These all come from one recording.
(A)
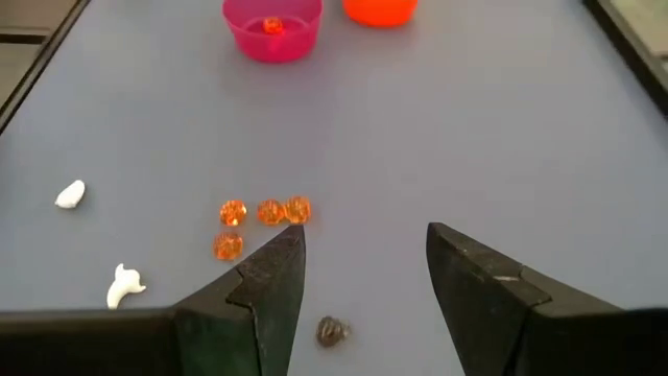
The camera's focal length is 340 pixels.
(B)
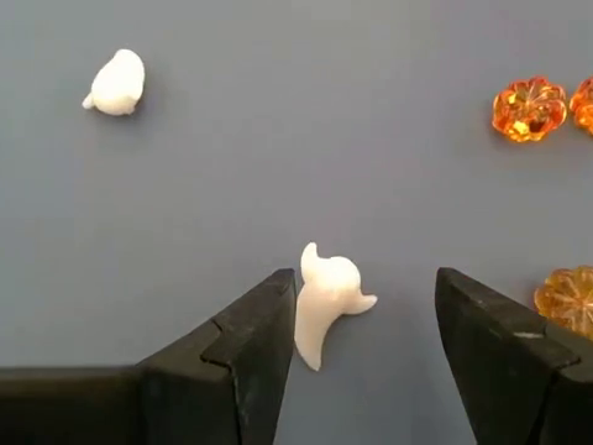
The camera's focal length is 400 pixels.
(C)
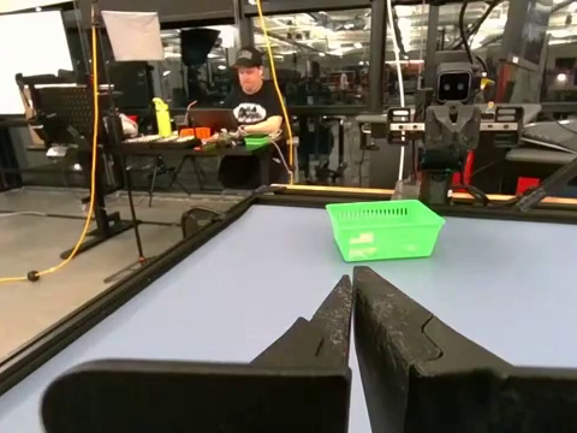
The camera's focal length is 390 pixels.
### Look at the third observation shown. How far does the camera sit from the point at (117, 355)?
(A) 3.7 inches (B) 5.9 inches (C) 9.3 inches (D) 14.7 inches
(D)

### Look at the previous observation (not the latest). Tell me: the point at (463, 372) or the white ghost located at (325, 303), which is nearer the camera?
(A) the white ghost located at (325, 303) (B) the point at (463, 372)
(B)

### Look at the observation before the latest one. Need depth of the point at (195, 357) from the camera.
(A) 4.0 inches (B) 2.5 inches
(B)

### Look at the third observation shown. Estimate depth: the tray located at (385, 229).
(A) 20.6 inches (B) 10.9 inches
(A)

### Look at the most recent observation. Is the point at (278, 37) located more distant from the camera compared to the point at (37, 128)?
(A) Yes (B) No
(A)

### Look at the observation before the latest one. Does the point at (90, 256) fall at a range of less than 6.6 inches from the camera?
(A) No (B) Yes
(B)

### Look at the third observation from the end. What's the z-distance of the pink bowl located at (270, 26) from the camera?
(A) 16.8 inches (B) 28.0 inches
(A)

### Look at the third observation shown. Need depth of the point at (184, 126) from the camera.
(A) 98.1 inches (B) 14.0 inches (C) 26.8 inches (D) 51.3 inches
(A)

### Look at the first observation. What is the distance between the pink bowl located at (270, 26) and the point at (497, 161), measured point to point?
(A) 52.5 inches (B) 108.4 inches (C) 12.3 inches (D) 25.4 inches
(C)

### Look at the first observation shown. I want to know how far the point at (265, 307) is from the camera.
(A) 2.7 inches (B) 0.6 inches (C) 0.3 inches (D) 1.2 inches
(A)

